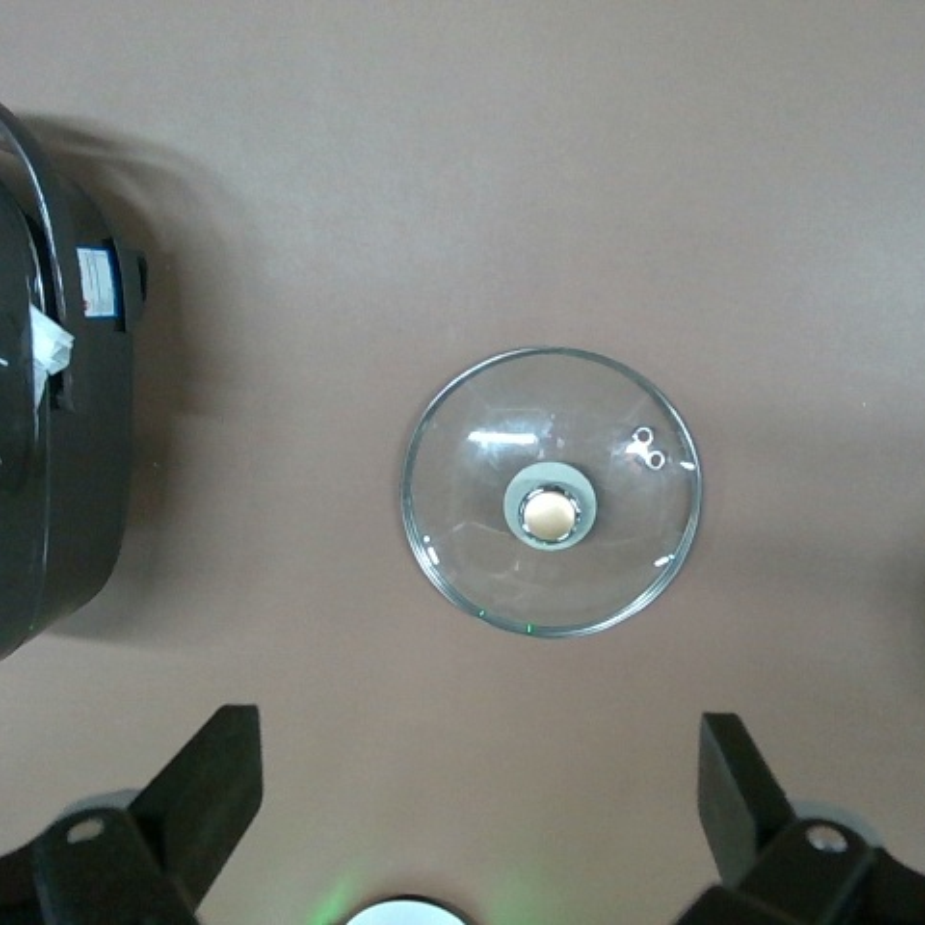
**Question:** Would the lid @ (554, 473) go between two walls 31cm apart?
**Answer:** Yes

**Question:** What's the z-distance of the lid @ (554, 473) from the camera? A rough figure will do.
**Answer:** About 58cm

